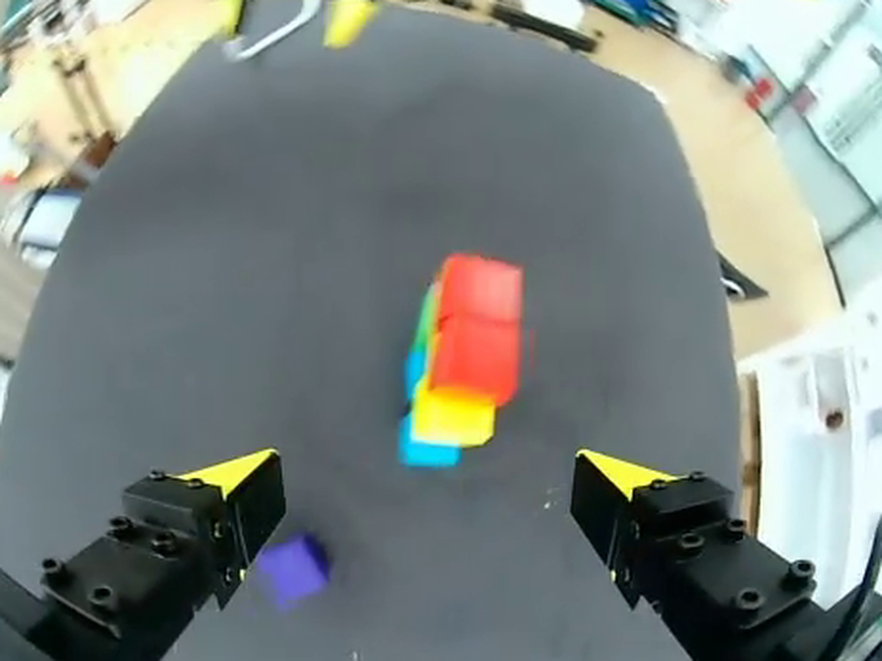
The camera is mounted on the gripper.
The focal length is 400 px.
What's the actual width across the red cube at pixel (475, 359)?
3.4 centimetres
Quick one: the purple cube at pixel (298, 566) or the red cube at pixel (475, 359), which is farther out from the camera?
The purple cube
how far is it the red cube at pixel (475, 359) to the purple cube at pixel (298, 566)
15.3 centimetres
